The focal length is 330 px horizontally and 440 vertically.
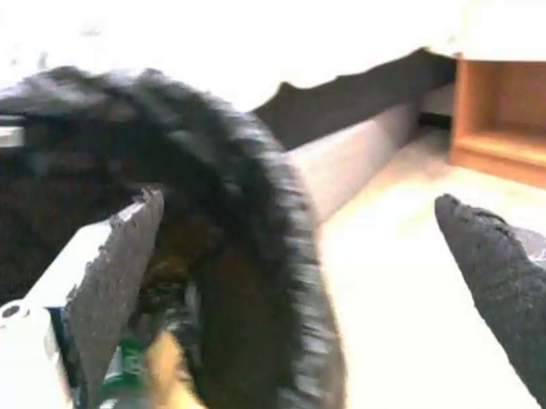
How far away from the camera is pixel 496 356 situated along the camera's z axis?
540 mm

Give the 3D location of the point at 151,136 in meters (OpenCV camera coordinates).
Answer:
(-0.089, -0.037, 0.234)

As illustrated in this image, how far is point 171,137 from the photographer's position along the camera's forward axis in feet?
0.750

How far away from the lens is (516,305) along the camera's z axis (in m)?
0.085

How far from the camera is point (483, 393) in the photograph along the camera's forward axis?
49.2cm

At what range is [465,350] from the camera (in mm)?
552

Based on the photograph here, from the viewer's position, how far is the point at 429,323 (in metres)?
0.608

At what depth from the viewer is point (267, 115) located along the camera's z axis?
2.401ft

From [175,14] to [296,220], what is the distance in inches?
17.78

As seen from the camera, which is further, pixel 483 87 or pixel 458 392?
pixel 483 87

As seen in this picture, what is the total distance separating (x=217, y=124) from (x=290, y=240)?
0.081 m

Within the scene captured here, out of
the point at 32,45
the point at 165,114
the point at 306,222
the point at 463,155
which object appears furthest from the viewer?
the point at 463,155

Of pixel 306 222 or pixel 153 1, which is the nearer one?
pixel 306 222

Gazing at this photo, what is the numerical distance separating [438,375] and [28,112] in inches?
23.18

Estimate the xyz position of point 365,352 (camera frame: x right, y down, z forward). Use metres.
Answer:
(0.163, 0.197, 0.573)

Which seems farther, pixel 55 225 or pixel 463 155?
pixel 463 155

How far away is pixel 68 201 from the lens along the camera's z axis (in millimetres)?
253

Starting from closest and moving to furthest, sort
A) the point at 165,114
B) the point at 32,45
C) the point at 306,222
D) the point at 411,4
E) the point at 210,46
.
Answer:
1. the point at 306,222
2. the point at 165,114
3. the point at 32,45
4. the point at 210,46
5. the point at 411,4

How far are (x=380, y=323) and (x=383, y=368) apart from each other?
3.44 inches

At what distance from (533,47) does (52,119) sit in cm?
113.2

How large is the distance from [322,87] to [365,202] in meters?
0.321

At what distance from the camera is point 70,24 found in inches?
17.38

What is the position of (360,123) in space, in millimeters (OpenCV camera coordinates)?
(264, -183, 976)
